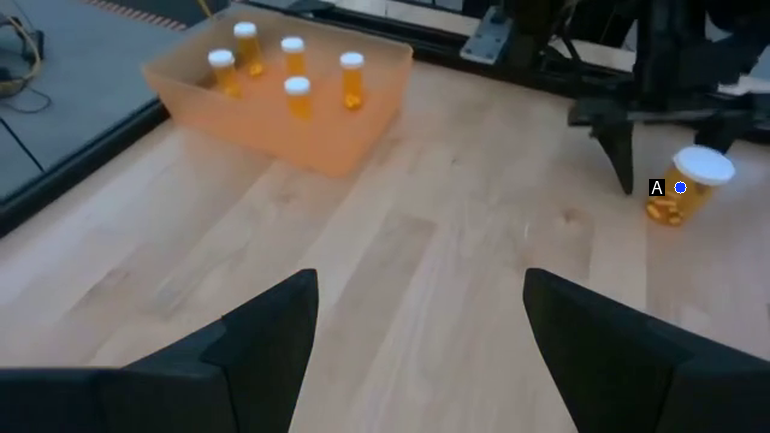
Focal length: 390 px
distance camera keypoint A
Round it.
~0.35 m
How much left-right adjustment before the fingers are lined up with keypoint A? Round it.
Right: 0.26 m
